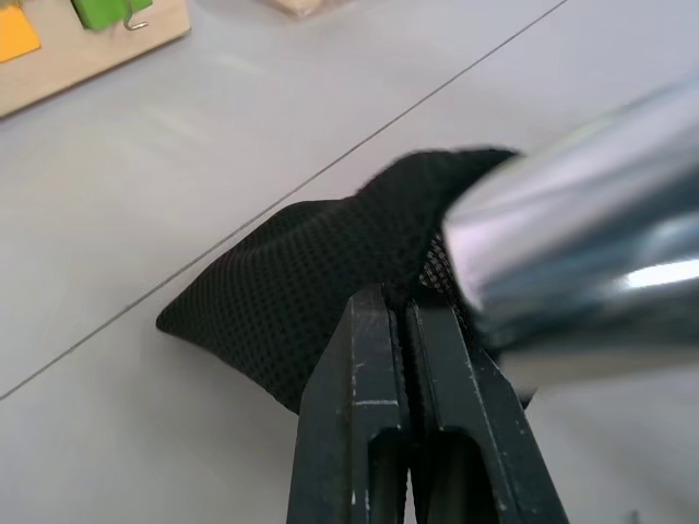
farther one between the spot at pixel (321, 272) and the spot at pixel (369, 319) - the spot at pixel (321, 272)
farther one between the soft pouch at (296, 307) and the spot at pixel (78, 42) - the spot at pixel (78, 42)
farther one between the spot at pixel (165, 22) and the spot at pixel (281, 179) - the spot at pixel (165, 22)
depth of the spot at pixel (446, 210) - 9.2 centimetres
